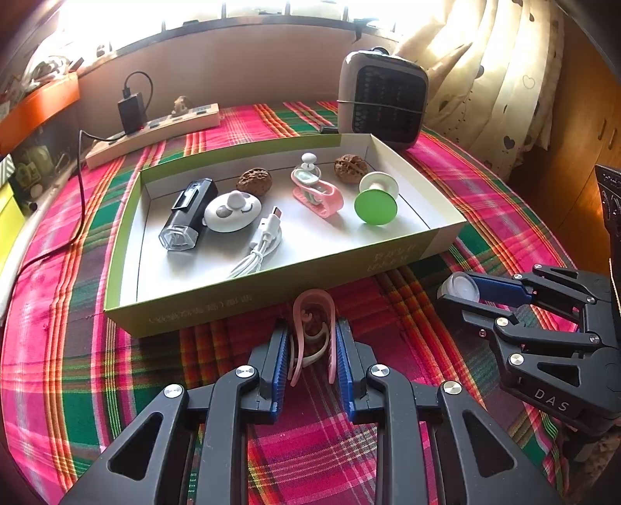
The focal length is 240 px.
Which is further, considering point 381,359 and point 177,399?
point 381,359

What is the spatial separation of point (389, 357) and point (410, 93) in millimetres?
293

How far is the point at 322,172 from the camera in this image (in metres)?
0.229

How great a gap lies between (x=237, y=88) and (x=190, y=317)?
20.80 inches

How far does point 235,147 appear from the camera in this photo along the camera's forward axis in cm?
19.1

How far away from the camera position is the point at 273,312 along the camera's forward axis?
0.446 feet

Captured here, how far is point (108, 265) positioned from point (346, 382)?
0.643 ft

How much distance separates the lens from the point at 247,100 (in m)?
0.443

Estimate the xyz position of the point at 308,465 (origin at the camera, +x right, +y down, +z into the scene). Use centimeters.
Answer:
(-0.1, 9.7, 8.5)

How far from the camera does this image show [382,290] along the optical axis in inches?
5.95

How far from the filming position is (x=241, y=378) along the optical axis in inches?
2.95

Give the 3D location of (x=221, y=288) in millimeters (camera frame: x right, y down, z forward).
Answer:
(-41, 11, 105)

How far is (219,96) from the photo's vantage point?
414 mm

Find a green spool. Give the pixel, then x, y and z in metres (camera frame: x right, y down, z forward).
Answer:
(377, 202), at (0.050, -0.046, 0.170)

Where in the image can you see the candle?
(462,286)

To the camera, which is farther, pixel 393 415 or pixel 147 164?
pixel 147 164

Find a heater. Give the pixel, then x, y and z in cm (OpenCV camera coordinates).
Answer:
(384,105), at (9.0, -19.1, 23.3)

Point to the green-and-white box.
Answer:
[272, 295]

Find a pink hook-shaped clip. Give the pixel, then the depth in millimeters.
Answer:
(314, 295), 124 millimeters

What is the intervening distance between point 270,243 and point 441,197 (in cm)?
14.0

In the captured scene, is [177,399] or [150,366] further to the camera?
[150,366]

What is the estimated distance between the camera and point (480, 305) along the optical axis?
0.368 ft

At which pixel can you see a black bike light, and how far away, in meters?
[186, 222], 0.147 meters
